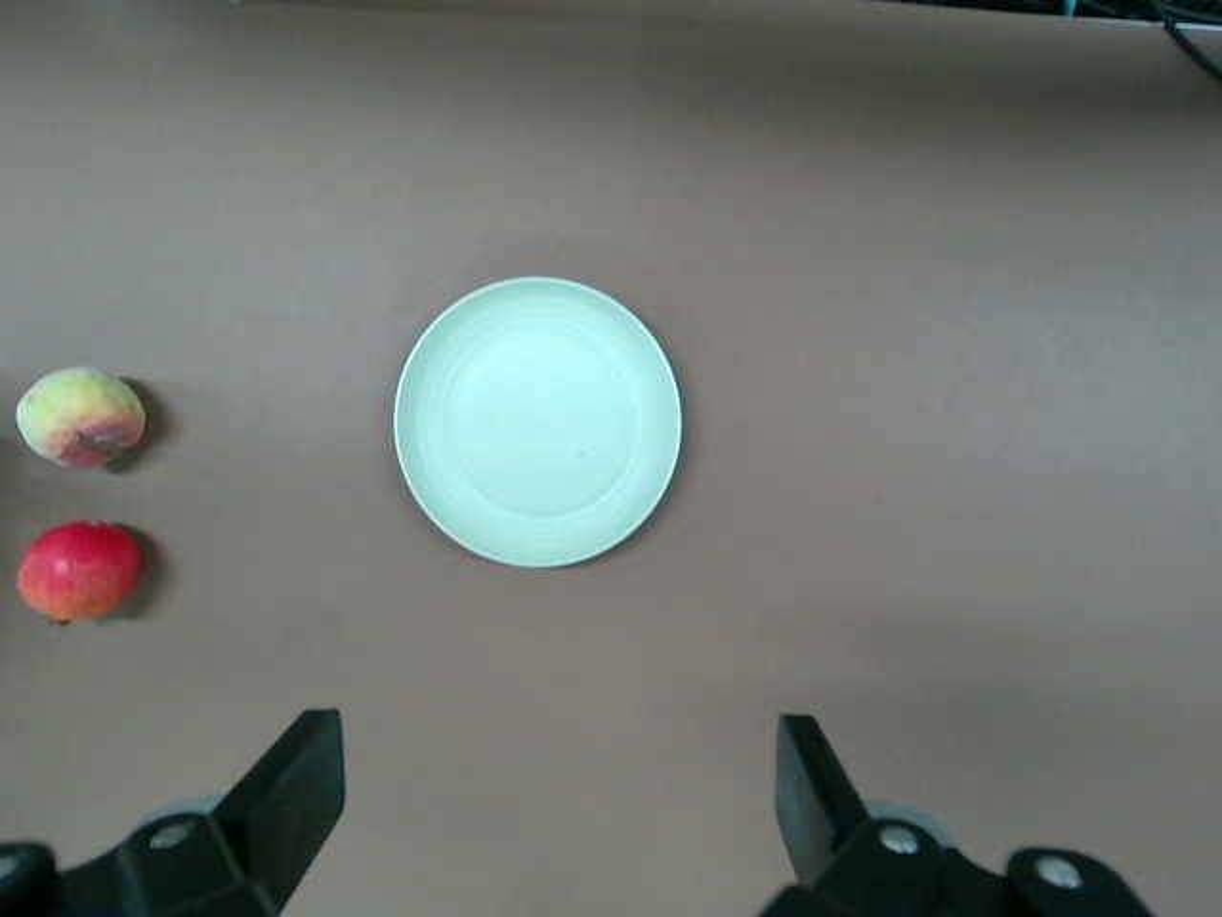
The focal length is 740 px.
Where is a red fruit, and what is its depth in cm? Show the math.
Pixel: (79, 572)
Edges: (75, 523), (84, 620)
Span in the image = √((84 - 75)² + (620 - 523)²) = 97 px
Real span ≈ 7.7 cm
Depth = focal length × real span / span in the image = 740 × 7.7 / 97 = 58.7 cm
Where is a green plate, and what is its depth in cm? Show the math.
Pixel: (537, 423)
Edges: (392, 422), (682, 422)
Span in the image = 682 - 392 = 290 px
Real span ≈ 23.0 cm
Depth = focal length × real span / span in the image = 740 × 23.0 / 290 = 58.7 cm
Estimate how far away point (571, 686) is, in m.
0.620
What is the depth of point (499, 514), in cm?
60.4
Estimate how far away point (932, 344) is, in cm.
59.3
